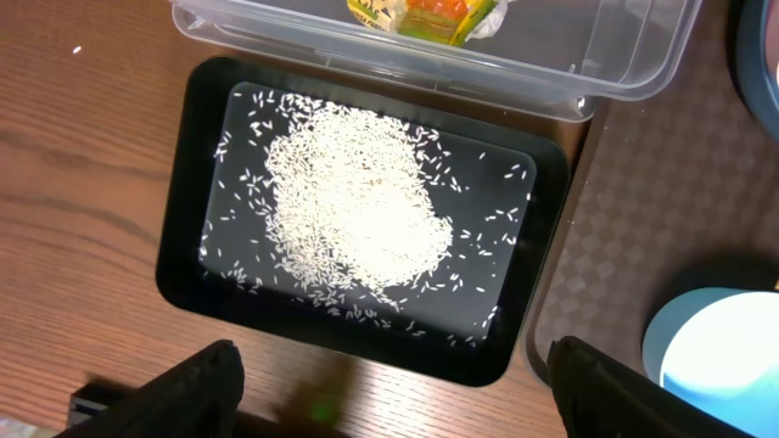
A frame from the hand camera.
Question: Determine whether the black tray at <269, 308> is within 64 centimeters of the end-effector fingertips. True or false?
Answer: True

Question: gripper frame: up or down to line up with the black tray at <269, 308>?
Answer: Down

